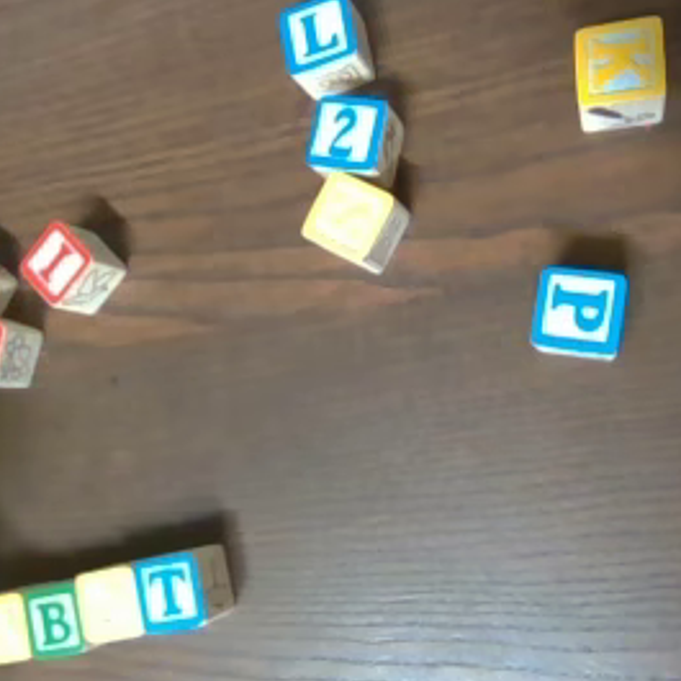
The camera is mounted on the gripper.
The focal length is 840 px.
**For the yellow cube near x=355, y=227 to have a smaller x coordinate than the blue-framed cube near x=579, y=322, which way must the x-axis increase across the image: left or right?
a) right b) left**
a)

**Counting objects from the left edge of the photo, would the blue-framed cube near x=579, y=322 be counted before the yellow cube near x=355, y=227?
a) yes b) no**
b)

